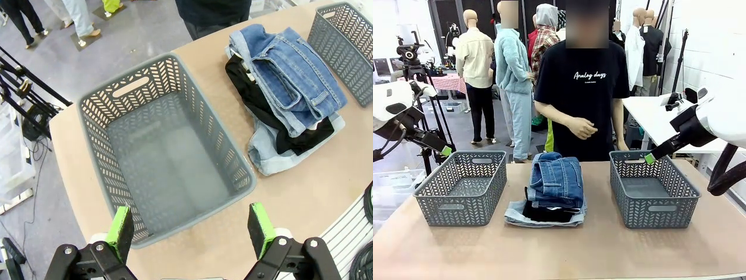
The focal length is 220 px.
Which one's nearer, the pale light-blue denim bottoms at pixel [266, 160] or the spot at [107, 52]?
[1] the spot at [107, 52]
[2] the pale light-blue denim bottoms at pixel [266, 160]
2
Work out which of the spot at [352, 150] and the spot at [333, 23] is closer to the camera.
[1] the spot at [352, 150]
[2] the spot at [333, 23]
1
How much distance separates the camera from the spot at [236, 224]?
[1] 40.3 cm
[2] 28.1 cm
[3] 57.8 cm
1
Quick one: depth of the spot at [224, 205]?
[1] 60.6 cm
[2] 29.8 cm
2
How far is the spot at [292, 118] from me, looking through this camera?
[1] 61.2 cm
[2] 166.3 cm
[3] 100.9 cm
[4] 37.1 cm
4
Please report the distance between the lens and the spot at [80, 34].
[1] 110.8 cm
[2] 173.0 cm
2
